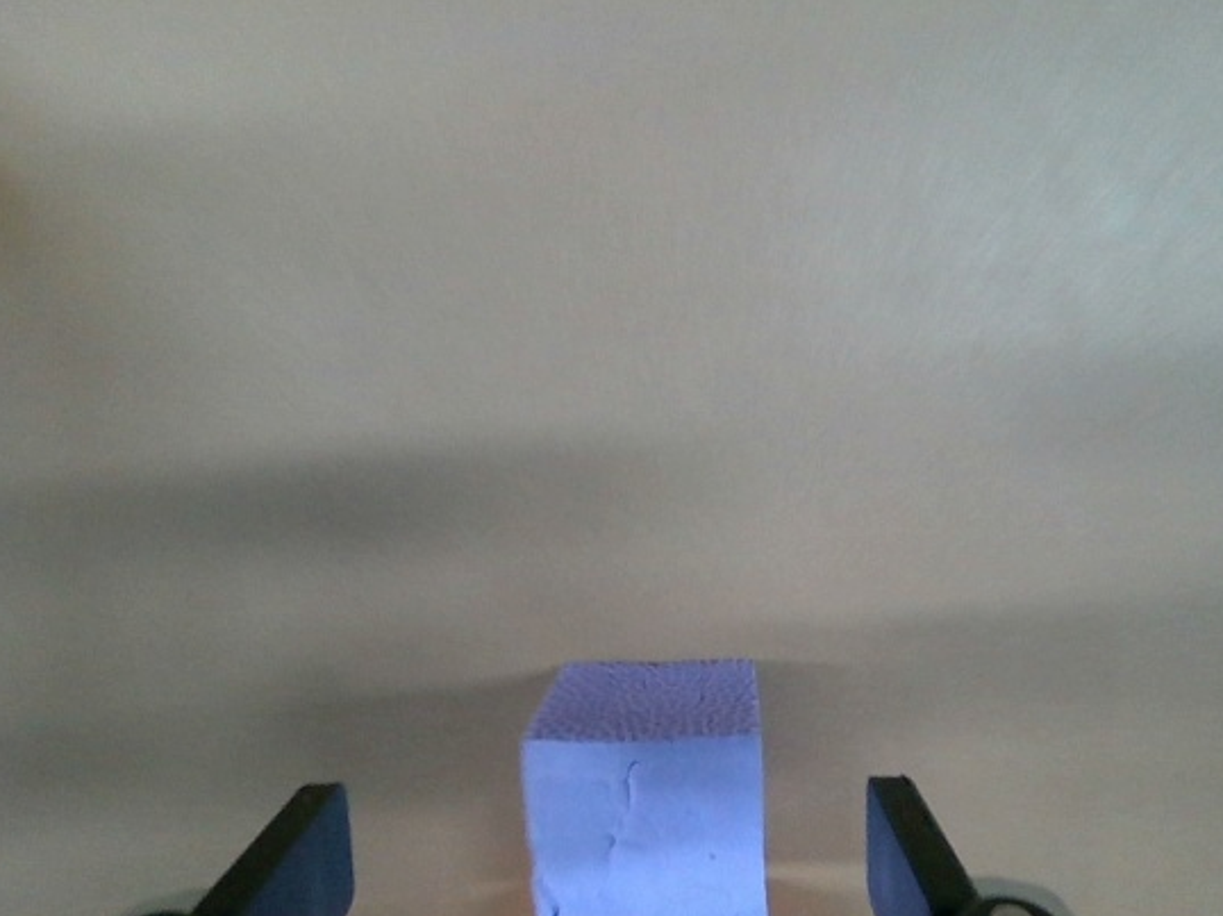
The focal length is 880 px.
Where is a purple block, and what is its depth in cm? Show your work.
Pixel: (642, 753)
Edge pixels: (527, 821), (763, 812)
Apparent span = sqrt((763 - 527)**2 + (821 - 812)**2) = 236 px
Real span ~ 5.9 cm
Depth = focal length * real span / apparent span = 880 * 5.9 / 236 = 22.0 cm
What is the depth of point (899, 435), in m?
0.263
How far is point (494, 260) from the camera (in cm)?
26.4
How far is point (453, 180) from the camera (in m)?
0.262
